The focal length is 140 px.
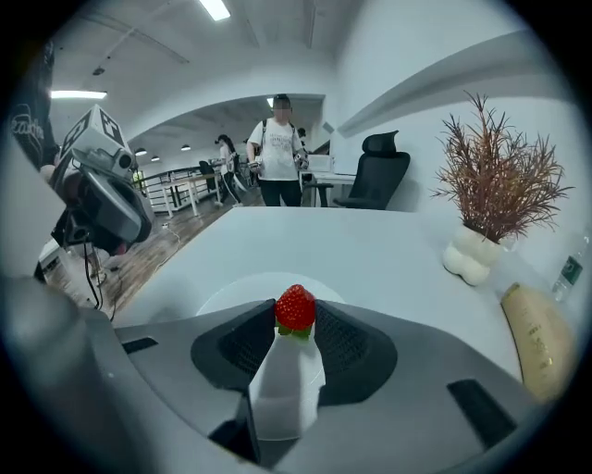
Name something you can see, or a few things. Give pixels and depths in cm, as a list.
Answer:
- round white plate (229,296): 13.6 cm
- black office chair (376,175): 86.3 cm
- strawberry (295,308): 10.3 cm

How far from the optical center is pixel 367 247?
234 millimetres

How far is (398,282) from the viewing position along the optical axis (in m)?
0.16

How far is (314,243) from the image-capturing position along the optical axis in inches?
9.79

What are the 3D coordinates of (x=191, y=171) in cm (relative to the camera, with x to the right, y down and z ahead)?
(-277.3, -169.5, 304.0)

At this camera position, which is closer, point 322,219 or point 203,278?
point 203,278

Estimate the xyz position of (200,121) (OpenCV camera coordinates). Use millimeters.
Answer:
(-3214, -3818, 3370)

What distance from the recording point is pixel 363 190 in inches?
38.60

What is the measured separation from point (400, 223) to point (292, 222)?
29.6 centimetres

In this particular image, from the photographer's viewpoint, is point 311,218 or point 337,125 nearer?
point 311,218

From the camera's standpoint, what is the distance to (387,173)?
30.38 inches

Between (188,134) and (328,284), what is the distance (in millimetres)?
6004

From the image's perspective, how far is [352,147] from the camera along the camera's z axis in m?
1.70

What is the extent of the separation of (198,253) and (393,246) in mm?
359

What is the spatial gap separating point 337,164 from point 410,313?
1.80 metres

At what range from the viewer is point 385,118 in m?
0.90

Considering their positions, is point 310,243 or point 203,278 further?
point 310,243

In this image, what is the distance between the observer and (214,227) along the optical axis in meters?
0.31
